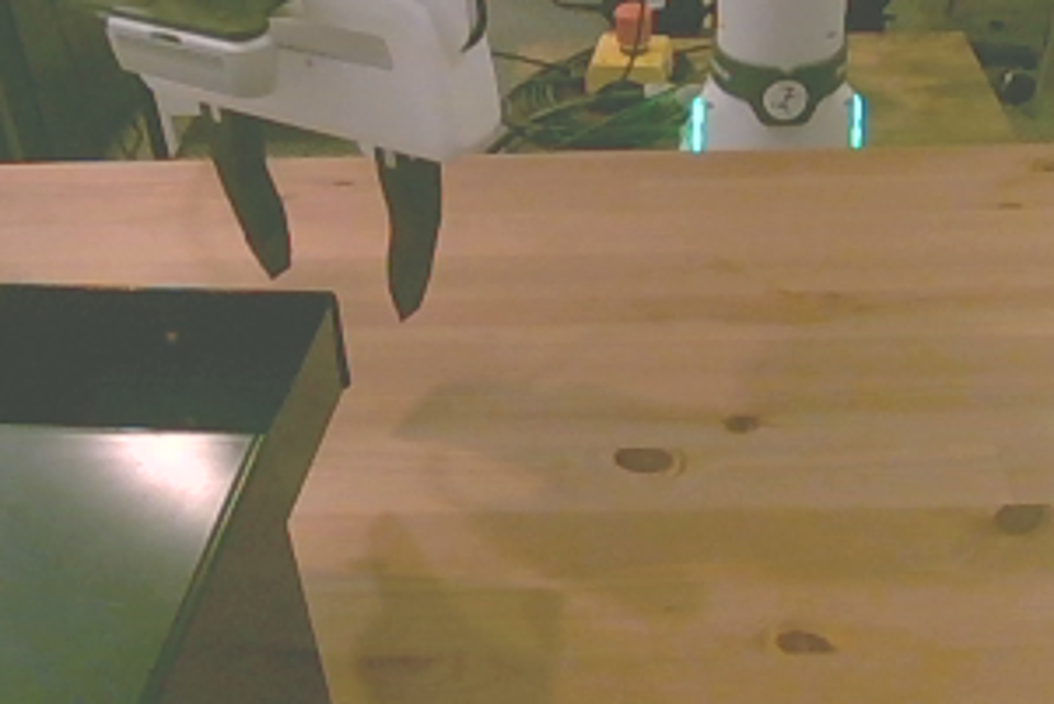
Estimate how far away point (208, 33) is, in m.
0.618
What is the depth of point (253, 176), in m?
0.669
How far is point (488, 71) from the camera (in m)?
0.574
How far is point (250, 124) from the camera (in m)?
0.659
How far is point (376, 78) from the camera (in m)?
0.572
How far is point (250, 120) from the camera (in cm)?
65.8
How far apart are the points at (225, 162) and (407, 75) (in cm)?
14.9
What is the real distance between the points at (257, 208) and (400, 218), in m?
0.100
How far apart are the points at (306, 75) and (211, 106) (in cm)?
8.1
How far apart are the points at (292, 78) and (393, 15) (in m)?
0.075
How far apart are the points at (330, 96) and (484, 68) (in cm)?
7.2
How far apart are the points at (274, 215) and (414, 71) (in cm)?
16.5
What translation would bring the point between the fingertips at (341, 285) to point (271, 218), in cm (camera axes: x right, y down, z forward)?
-3.6, -3.3, 0.5
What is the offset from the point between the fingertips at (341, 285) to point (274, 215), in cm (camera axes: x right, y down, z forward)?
-3.4, -3.5, 0.7
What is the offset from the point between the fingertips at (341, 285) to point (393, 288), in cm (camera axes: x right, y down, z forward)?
3.1, 0.1, -4.0
